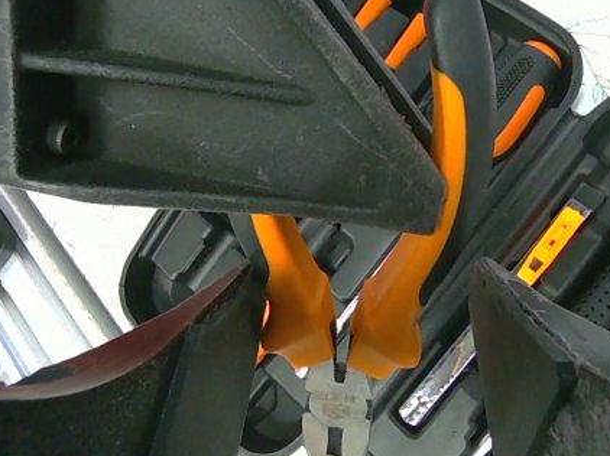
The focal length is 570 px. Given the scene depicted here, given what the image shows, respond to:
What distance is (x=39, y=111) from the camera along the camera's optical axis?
0.340 feet

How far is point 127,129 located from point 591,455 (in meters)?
0.094

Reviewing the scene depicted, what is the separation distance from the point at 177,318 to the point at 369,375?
0.193ft

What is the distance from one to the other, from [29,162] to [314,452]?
10.3cm

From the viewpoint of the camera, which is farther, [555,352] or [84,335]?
[84,335]

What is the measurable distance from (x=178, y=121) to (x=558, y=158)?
188 millimetres

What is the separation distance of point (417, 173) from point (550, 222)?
0.158 meters

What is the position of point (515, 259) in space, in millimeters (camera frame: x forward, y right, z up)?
(245, 94, -14)

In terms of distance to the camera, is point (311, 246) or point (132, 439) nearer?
point (132, 439)

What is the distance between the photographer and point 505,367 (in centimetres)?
10.4

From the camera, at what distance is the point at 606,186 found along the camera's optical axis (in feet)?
0.776

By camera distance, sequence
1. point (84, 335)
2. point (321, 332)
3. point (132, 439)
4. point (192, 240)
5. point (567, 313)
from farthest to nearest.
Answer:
point (84, 335)
point (192, 240)
point (321, 332)
point (567, 313)
point (132, 439)

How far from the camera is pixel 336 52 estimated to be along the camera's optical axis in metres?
0.100

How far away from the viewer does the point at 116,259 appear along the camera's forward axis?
0.374m

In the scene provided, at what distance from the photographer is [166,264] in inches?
12.80

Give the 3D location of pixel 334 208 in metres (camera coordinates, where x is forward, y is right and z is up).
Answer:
(0.113, 0.006, 0.004)

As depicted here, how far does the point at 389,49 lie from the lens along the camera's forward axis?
0.945ft

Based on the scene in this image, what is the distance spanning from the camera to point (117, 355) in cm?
8.8

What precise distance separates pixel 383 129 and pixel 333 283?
183 mm

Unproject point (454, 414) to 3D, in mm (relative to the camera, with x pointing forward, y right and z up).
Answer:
(247, 66, -82)

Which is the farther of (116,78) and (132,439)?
(116,78)

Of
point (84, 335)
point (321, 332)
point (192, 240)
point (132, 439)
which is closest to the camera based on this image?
point (132, 439)

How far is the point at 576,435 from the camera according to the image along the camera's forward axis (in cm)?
6.8
